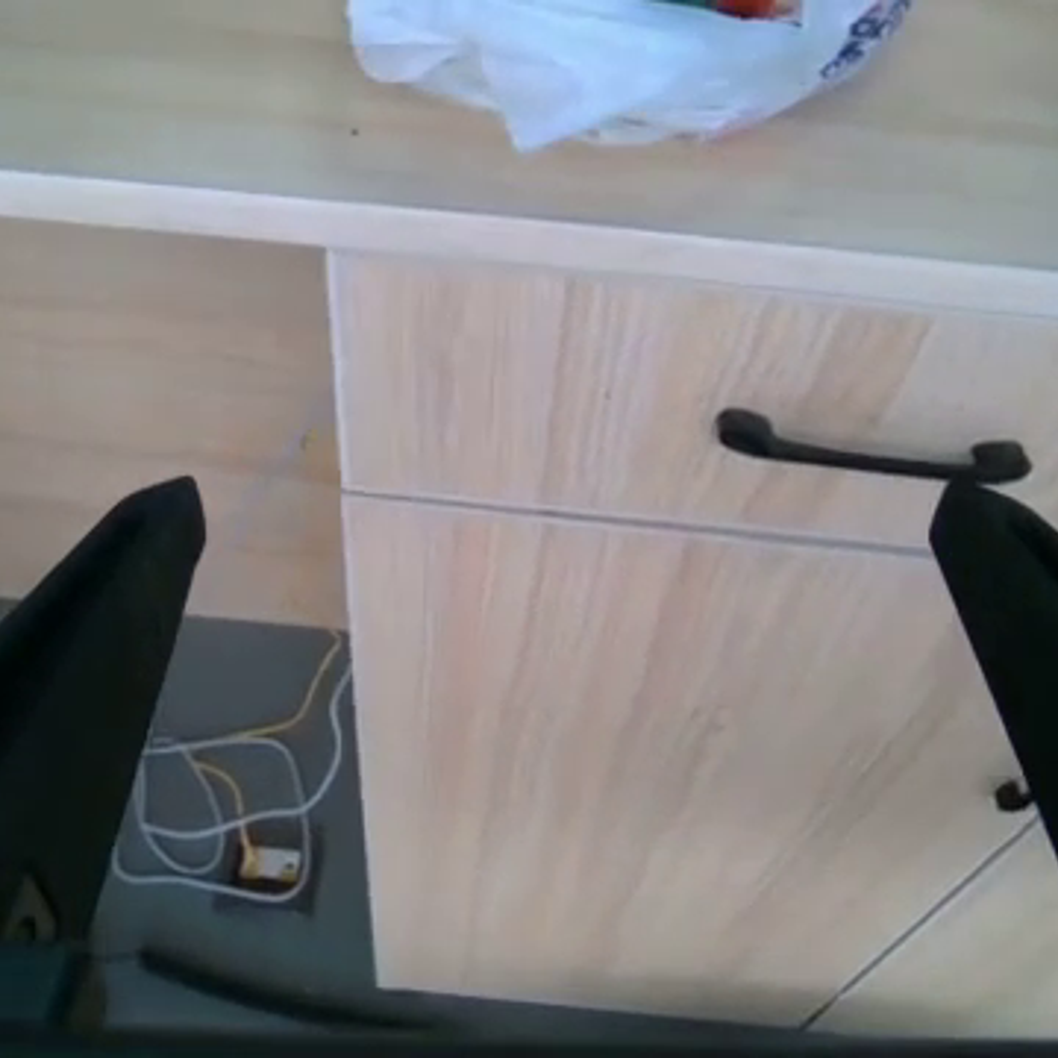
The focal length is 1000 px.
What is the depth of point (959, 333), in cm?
36.7
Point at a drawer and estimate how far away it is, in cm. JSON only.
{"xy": [542, 383], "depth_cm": 40.1}
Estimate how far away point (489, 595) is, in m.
0.510
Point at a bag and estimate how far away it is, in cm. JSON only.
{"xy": [606, 72], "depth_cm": 31.5}
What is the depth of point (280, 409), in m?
1.069
